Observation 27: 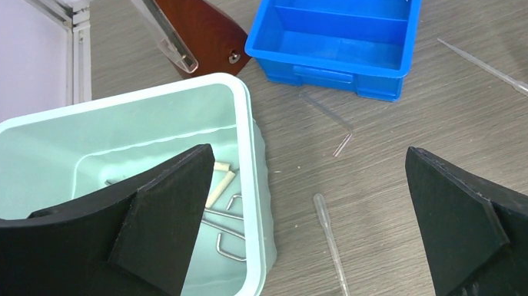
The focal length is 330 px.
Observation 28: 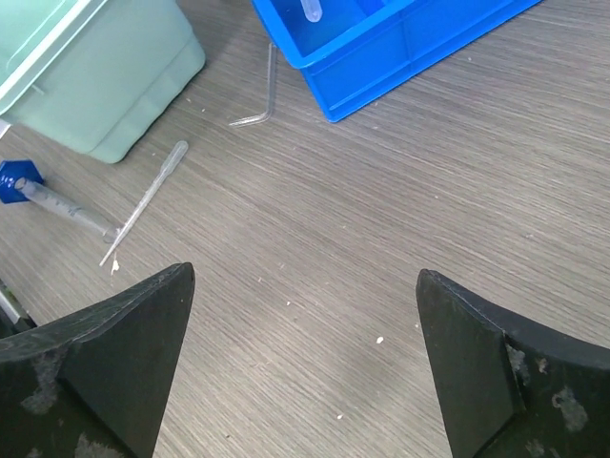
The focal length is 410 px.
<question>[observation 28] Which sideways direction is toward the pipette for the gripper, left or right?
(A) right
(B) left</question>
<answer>B</answer>
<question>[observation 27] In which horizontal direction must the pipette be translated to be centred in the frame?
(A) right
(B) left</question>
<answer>B</answer>
